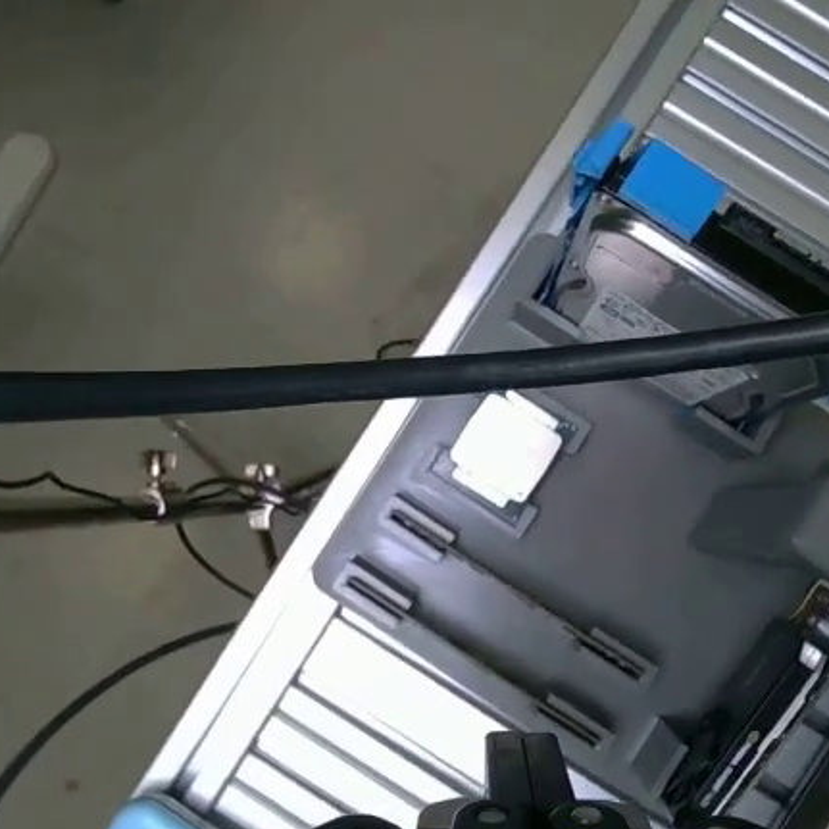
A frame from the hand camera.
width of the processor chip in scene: 4.2 cm
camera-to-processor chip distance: 35.5 cm
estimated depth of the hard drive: 24.4 cm
